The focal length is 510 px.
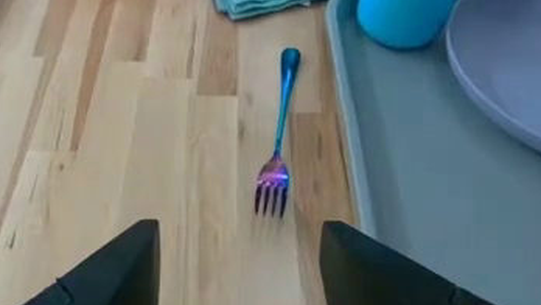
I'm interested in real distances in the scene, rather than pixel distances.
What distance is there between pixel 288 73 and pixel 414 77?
0.379 ft

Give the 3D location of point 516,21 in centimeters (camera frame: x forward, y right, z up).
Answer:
(55.2, 24.9, 13.4)

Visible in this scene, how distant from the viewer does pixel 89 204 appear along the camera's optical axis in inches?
14.82

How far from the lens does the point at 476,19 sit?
0.523 meters

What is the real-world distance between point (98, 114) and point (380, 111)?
248 mm

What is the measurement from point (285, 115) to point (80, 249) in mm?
206

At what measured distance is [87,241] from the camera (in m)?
0.356

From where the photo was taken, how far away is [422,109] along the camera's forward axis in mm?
461

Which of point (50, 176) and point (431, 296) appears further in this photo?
point (50, 176)

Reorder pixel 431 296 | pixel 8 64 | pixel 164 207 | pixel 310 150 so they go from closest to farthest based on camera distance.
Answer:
pixel 431 296 < pixel 164 207 < pixel 310 150 < pixel 8 64

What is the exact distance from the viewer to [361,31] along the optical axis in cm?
52.1

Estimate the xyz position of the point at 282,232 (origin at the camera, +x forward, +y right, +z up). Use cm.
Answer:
(37.7, 0.7, -5.9)

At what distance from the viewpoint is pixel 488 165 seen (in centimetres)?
42.8

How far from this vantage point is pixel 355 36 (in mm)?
514

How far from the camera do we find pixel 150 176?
1.303ft

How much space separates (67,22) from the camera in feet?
1.677

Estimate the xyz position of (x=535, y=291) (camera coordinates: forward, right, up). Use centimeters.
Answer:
(36.1, 17.6, -9.4)

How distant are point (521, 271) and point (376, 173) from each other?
0.118 m

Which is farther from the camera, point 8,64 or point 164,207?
point 8,64

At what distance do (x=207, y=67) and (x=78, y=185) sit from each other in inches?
6.77

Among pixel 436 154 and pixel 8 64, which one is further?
pixel 8 64

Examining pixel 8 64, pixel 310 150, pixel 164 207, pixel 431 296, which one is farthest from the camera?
pixel 8 64

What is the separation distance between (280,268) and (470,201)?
0.516 feet
